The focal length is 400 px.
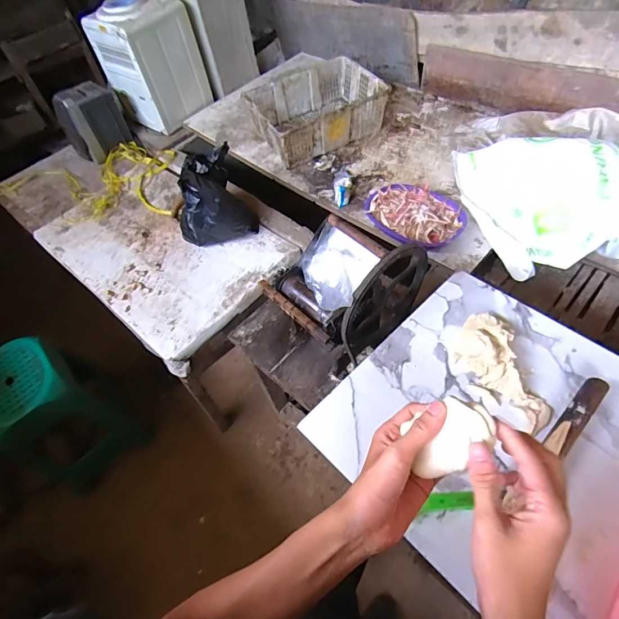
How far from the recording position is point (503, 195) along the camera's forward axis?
3.852ft

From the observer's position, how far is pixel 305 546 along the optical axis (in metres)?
0.353

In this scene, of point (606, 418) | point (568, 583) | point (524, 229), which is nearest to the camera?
point (568, 583)

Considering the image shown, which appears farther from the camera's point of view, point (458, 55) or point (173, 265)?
point (458, 55)

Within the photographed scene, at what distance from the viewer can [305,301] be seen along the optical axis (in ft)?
2.925

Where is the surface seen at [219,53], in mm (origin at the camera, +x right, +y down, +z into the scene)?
(-391, -1118, 1753)

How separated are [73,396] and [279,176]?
110.8cm

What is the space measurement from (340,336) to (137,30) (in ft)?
4.898

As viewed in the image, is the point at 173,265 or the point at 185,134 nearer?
the point at 173,265

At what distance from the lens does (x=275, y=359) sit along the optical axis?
1085mm

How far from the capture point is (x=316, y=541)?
35.2 centimetres

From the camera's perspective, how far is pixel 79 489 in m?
1.492

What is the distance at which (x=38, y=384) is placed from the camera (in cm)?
123.3

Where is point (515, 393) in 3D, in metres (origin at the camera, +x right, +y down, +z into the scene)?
(0.361, 0.147, 0.703)

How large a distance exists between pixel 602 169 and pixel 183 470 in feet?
5.414

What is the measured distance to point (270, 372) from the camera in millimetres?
1067

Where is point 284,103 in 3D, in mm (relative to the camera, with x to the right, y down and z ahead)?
(-103, -846, 1652)

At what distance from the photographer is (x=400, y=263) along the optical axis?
87.3cm

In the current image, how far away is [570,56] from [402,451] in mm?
1615

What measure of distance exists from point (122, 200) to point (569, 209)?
1.551m

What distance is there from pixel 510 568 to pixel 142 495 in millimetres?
1542

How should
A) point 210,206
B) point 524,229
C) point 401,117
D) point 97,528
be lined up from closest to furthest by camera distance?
1. point 524,229
2. point 210,206
3. point 97,528
4. point 401,117

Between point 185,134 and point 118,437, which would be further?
point 185,134
